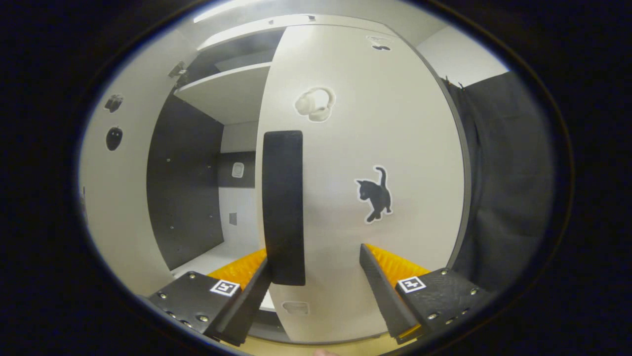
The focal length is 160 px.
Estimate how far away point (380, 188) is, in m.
0.135
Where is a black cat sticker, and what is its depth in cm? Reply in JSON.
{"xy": [374, 193], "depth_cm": 13.5}
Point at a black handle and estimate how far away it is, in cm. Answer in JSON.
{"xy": [282, 167], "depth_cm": 10.4}
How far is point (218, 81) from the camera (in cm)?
20.3
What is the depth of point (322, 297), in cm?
13.3
